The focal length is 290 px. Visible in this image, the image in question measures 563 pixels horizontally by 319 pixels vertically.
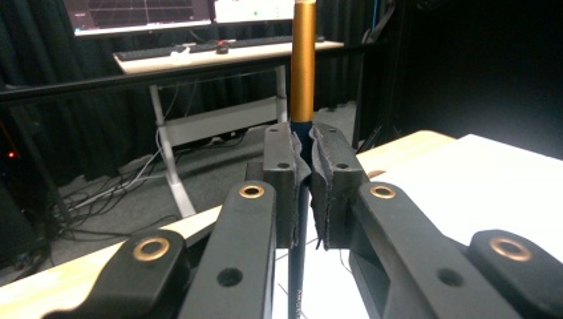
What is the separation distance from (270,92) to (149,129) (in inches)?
33.62

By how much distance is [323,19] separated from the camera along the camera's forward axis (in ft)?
7.369

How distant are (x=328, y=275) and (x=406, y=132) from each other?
4.558 feet

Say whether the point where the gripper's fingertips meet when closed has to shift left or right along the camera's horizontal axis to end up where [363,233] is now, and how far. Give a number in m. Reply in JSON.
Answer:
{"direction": "right", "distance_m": 0.018}

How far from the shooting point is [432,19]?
1251mm

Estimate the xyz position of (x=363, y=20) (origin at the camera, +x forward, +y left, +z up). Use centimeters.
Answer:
(246.0, -69.9, 119.3)

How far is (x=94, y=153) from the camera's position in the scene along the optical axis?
1783mm

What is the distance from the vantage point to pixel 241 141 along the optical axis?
221.7 cm

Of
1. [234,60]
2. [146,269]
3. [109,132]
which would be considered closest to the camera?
[146,269]

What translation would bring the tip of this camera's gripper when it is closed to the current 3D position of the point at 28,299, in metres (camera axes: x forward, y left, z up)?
(0.202, 0.278, -0.156)

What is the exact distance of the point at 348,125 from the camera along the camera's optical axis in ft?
7.941

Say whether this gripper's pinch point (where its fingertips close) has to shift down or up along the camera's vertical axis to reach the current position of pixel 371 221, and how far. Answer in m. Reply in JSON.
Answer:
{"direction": "down", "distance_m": 0.019}

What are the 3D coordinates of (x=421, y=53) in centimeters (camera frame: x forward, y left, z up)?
(133.7, -65.2, 49.4)

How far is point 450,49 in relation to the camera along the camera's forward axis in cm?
119.1

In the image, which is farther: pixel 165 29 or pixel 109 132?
pixel 109 132

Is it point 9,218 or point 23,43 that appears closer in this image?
point 9,218

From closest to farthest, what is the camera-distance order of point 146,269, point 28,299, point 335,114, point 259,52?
point 146,269 → point 28,299 → point 259,52 → point 335,114

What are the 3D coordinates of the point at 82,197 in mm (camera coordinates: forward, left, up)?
(1654, 1149, -217)

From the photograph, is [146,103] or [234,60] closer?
[234,60]

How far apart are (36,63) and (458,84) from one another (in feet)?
6.798

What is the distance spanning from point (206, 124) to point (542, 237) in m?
1.622

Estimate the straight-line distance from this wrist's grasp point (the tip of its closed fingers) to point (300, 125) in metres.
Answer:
0.012

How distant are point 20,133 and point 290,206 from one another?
1.285 meters

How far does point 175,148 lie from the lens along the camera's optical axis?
2055 mm

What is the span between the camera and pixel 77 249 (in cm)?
127.6

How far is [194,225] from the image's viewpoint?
1.332 ft

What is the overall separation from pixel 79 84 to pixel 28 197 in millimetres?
858
